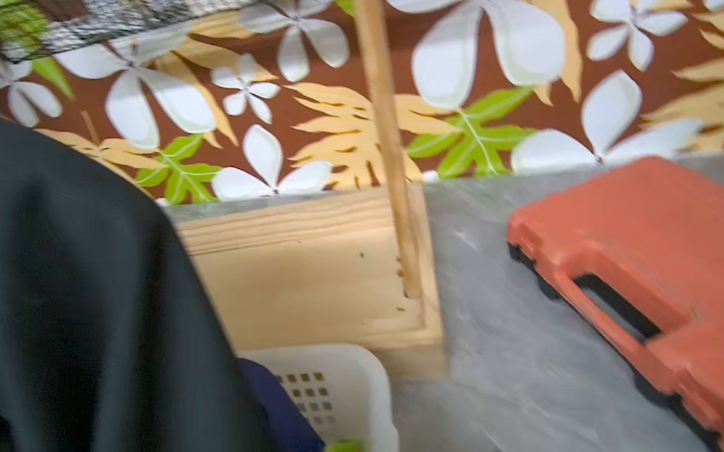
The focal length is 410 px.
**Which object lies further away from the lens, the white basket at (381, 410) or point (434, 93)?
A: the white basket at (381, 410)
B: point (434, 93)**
B

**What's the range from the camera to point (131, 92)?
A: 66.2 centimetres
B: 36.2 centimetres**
A

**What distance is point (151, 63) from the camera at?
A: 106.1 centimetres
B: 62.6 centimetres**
B

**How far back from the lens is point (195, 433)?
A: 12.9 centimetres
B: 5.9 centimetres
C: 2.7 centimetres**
A

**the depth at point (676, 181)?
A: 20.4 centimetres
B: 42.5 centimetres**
B

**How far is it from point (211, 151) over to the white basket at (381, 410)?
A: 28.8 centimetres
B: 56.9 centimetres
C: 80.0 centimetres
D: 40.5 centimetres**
B

